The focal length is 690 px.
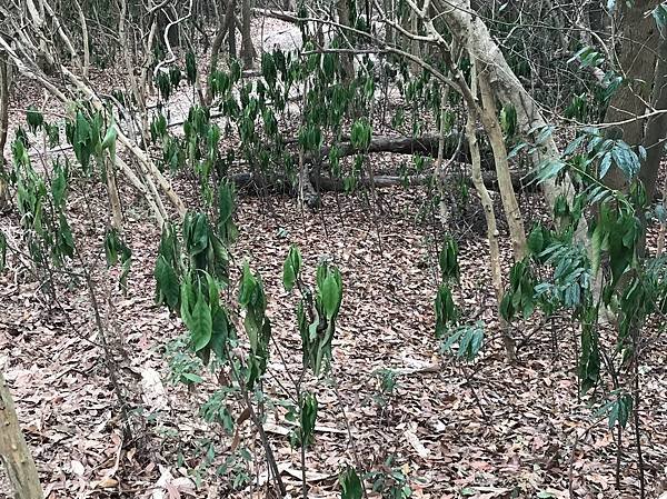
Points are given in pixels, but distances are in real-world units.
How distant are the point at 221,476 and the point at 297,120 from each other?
5.97 m

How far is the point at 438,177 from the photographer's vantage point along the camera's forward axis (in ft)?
17.6

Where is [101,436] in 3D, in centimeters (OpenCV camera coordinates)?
(-105, 85, 311)

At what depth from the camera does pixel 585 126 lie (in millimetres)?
2412

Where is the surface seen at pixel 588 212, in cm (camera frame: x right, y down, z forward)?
(161, -23, 434)

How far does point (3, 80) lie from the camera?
570 cm

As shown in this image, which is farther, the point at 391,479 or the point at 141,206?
the point at 141,206

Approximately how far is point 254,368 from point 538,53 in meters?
6.37

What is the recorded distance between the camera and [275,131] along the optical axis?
6055 mm

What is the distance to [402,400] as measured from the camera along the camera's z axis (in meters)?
3.68

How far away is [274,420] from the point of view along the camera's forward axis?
3.31m

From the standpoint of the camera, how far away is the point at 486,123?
3.65 m

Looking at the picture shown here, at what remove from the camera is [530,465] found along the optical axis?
10.1 ft

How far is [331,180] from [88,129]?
4.51 m

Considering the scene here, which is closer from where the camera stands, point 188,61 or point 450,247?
point 450,247

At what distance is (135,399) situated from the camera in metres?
3.21

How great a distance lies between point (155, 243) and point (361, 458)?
129 inches

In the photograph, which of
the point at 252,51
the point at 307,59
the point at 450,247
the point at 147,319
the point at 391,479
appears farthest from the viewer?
the point at 252,51

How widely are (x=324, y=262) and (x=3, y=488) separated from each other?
1.90 m

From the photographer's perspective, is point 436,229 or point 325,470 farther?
point 436,229

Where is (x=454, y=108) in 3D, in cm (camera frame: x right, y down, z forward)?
(111, -129, 629)

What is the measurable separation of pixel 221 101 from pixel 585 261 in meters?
4.64

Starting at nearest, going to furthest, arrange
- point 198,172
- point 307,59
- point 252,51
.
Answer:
point 198,172
point 307,59
point 252,51
